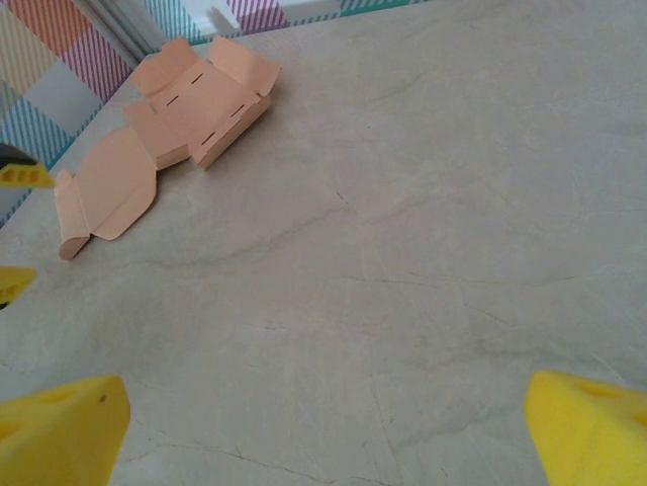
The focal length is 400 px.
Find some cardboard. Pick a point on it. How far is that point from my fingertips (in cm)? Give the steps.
Where the fingertips would meet: pixel (325, 394), depth ≈ 9.3 cm
Cardboard: pixel (203, 101), depth ≈ 50.1 cm
Ahead = object depth − fingertip depth = 50.1 − 9.3 = 40.8 cm
Right of the fingertips ≈ -14.7 cm
Down from the fingertips ≈ -21.5 cm
Distance = √(ahead² + right² + down²) = √(40.8² + (-14.7)² + (-21.5)²) = 48.4 cm
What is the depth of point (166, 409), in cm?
27.5
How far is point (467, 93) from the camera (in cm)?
31.7
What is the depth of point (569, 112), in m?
0.267
